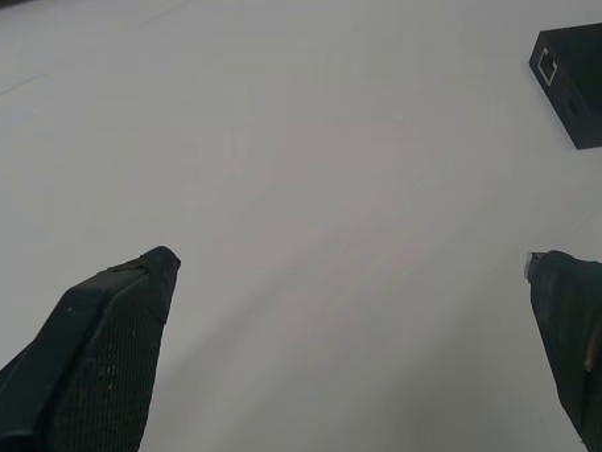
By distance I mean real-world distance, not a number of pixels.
Please give distance of pixel 50,420 from pixel 565,66. A rough figure will do. 222 mm
State how much farther from the camera pixel 272,254 is than pixel 123,295. A rough figure will do. 116 mm
Could you work out the distance between pixel 123,295 and pixel 272,254? A rough figure will do. 117 mm
Out of pixel 416,420 and pixel 301,295, which is closer in? pixel 416,420
